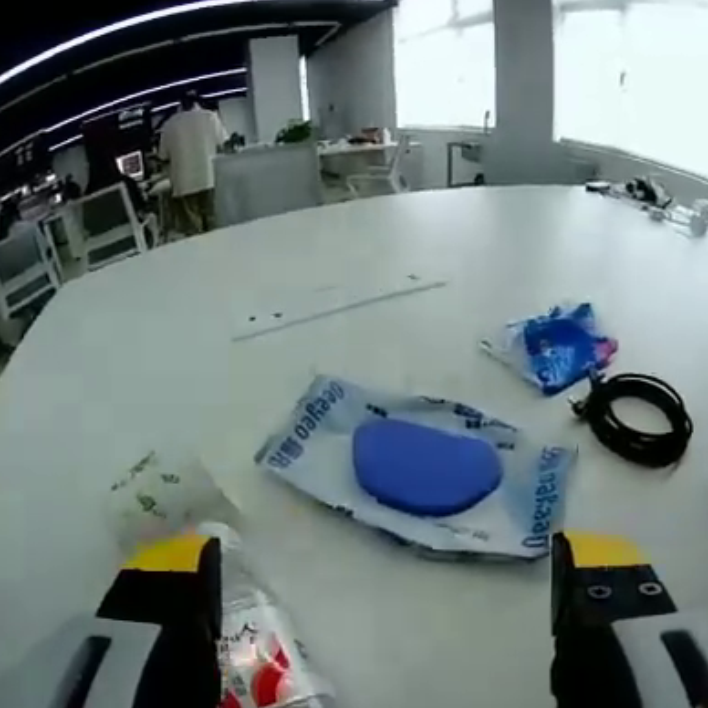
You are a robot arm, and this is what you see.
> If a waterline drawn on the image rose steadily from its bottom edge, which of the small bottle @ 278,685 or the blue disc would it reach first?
The small bottle.
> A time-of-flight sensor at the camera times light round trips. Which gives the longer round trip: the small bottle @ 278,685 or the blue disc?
The blue disc.
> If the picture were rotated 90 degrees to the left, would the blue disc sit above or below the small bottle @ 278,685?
Above.
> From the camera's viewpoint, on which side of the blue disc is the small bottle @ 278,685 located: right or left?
Left.
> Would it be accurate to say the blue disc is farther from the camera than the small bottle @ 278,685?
Yes.
